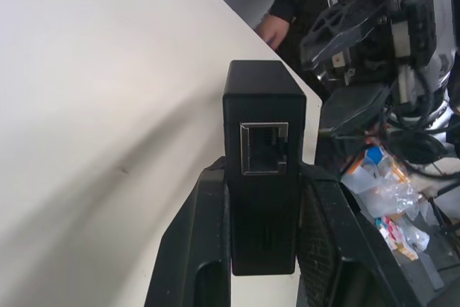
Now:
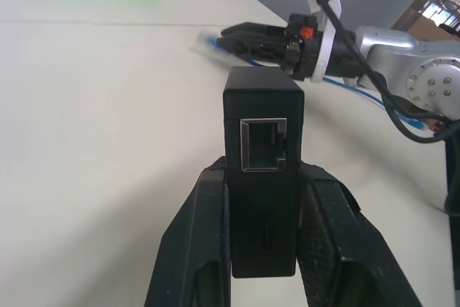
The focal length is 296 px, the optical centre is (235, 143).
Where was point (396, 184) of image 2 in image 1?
hidden
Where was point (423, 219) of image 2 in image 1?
hidden
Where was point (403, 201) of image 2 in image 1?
hidden
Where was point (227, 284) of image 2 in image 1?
on the gripper
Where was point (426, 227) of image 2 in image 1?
hidden
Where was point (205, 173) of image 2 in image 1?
on the gripper
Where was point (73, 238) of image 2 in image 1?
out of view
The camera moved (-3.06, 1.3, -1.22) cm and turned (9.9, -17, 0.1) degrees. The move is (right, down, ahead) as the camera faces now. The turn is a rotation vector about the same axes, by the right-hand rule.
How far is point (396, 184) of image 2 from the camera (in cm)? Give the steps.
Match in image 1: hidden, so can't triangulate
Depth by eye ≈ 34.8 cm
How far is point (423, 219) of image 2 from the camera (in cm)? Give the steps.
Match in image 1: hidden, so can't triangulate
Depth by eye ≈ 32.3 cm
